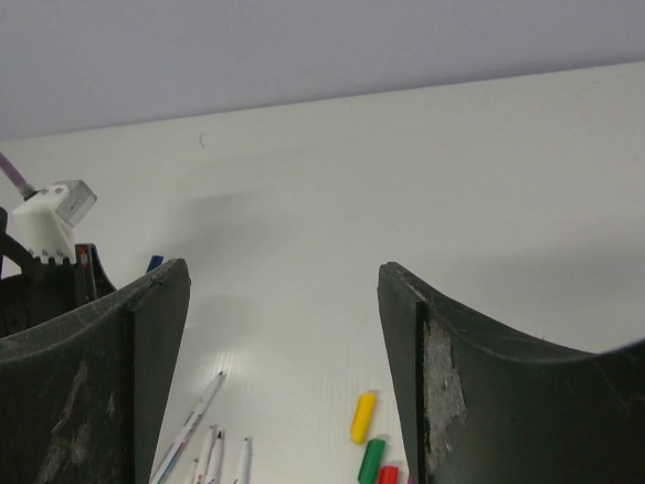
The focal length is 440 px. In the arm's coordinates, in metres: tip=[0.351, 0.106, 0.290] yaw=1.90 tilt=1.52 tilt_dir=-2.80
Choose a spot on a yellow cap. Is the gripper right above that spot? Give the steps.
Yellow cap: at (363, 414)
Going straight down, the gripper lands at: (385, 427)
Gap right in the picture ≈ -0.016 m
Gap up in the picture ≈ 0.009 m
Picture right, in the arm's axes = (cos(yaw), sin(yaw)) = (cos(1.90), sin(1.90)) = (-0.323, 0.946)
Picture up, in the arm's axes = (-sin(yaw), cos(yaw)) = (-0.946, -0.323)
Move = gap right * picture right + gap up * picture up = -0.016 * (-0.323, 0.946) + 0.009 * (-0.946, -0.323) = (-0.003, -0.018) m
Target = tip + move = (0.351, 0.106) + (-0.003, -0.018) = (0.348, 0.088) m
Length of the move = sqrt((-0.003)^2 + (-0.018)^2) = 0.018 m
Lined up (within 0.02 m)? 0.018 < 0.02, so yes
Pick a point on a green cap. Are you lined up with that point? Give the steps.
Green cap: at (372, 460)
Going straight down, the gripper lands at: (385, 427)
Gap right in the picture ≈ -0.012 m
Gap up in the picture ≈ -0.026 m
Picture right, in the arm's axes = (cos(yaw), sin(yaw)) = (cos(1.90), sin(1.90)) = (-0.323, 0.946)
Picture up, in the arm's axes = (-sin(yaw), cos(yaw)) = (-0.946, -0.323)
Move = gap right * picture right + gap up * picture up = -0.012 * (-0.323, 0.946) + (-0.026) * (-0.946, -0.323) = (0.028, -0.003) m
Target = tip + move = (0.351, 0.106) + (0.028, -0.003) = (0.379, 0.103) m
Length of the move = sqrt(0.028^2 + (-0.003)^2) = 0.028 m
Lined up (within 0.02 m)? 0.028 >= 0.02, so no
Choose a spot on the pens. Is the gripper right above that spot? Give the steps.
Pens: at (189, 427)
Going straight down, the gripper lands at: (385, 427)
Gap right in the picture ≈ -0.180 m
Gap up in the picture ≈ 0.008 m
Picture right, in the arm's axes = (cos(yaw), sin(yaw)) = (cos(1.90), sin(1.90)) = (-0.323, 0.946)
Picture up, in the arm's axes = (-sin(yaw), cos(yaw)) = (-0.946, -0.323)
Move = gap right * picture right + gap up * picture up = -0.180 * (-0.323, 0.946) + 0.008 * (-0.946, -0.323) = (0.051, -0.173) m
Target = tip + move = (0.351, 0.106) + (0.051, -0.173) = (0.402, -0.067) m
Length of the move = sqrt(0.051^2 + (-0.173)^2) = 0.180 m
Lined up (within 0.02 m)? 0.180 >= 0.02, so no
